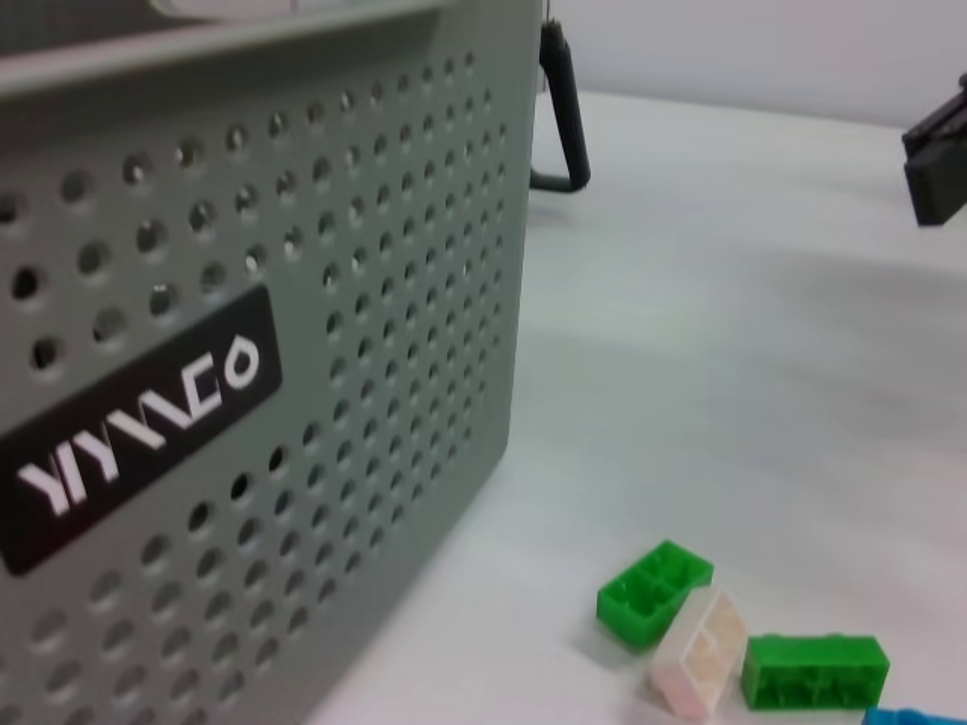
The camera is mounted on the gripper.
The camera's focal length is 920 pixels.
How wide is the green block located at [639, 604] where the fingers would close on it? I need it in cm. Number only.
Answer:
1.7
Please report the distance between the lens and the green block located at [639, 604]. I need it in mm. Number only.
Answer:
244
